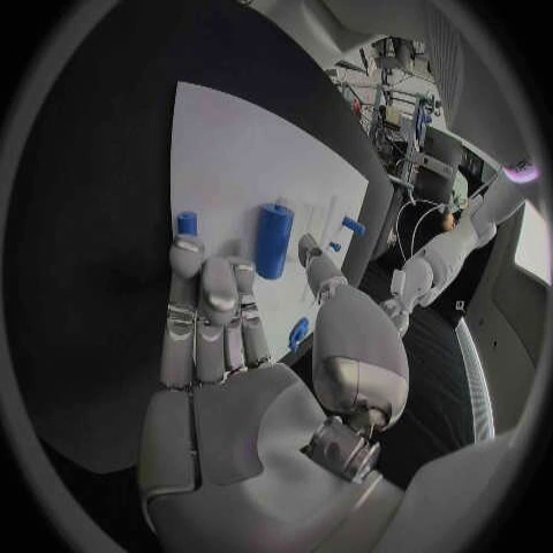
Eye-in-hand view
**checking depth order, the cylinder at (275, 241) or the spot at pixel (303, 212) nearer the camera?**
the cylinder at (275, 241)

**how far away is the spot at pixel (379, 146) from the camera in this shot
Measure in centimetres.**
about 99.8 cm

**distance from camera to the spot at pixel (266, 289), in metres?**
about 0.215 m

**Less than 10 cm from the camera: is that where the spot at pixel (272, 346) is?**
no

